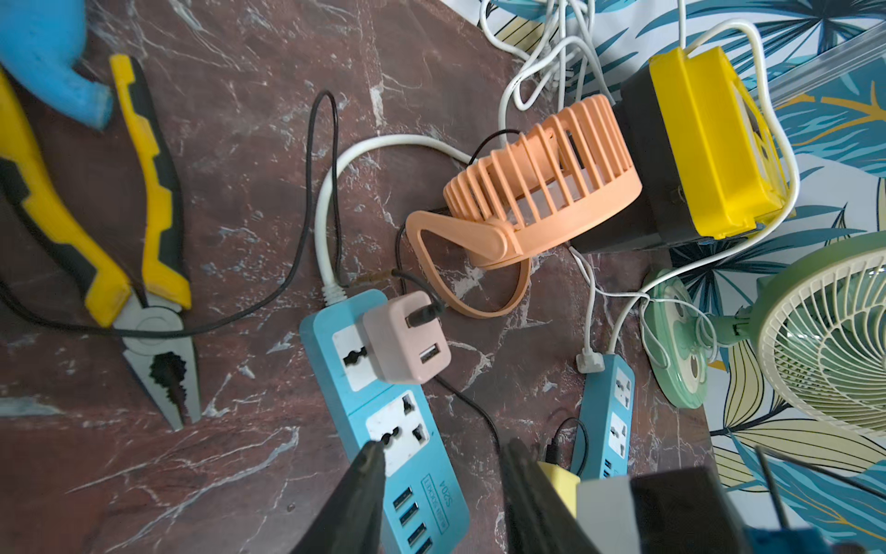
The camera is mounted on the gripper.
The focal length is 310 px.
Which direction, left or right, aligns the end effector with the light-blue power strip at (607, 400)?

right

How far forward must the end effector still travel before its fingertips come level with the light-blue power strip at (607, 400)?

179 millimeters

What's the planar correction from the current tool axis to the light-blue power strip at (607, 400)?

right by 179 millimeters; down by 175 millimeters

